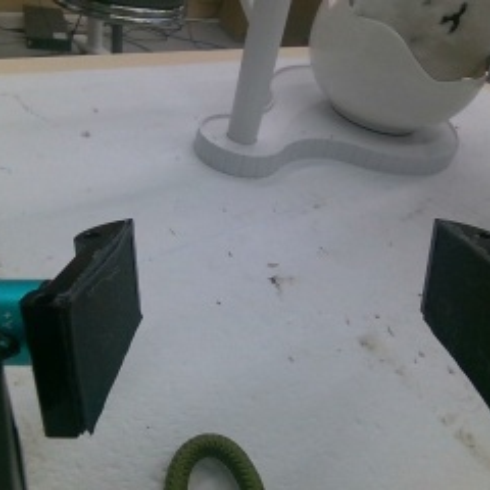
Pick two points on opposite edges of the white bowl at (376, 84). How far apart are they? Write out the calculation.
Real size: about 11.9 cm
Edges: (311, 42), (459, 112)
Apparent size = sqrt((459 - 311)^2 + (112 - 42)^2) = 164 px
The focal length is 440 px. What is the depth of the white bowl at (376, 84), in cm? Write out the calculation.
Depth = focal length * real size / apparent size = 440 * 11.9 / 164 = 31.9 cm
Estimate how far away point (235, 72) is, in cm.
41.8
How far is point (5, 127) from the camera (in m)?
0.267
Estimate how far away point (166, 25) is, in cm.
104.5
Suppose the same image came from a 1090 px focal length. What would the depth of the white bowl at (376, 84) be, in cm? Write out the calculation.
Depth = focal length * real size / apparent size = 1090 * 11.9 / 164 = 79.1 cm
